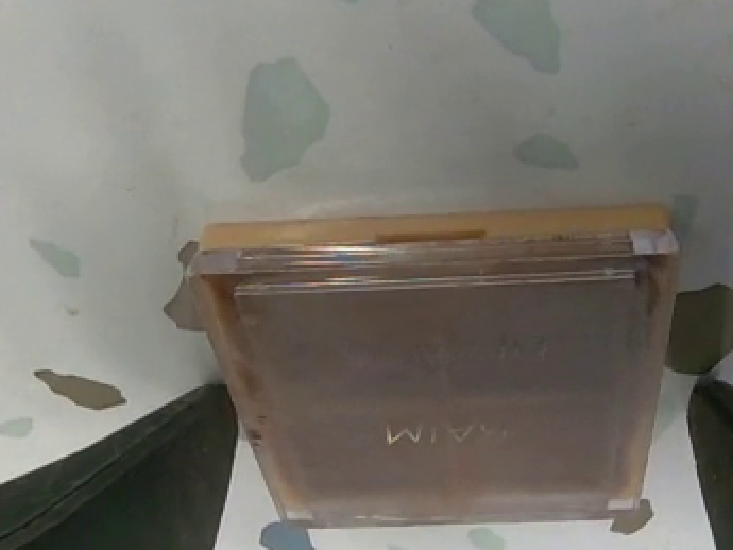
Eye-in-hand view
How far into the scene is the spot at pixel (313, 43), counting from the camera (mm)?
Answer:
104 mm.
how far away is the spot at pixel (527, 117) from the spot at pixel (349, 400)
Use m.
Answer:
0.055 m.
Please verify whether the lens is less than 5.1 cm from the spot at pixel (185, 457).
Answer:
No.
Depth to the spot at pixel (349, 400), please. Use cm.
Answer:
13.6 cm.
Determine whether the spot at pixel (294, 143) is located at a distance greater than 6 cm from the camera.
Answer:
Yes.
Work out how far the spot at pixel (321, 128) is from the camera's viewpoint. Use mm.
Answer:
112 mm.
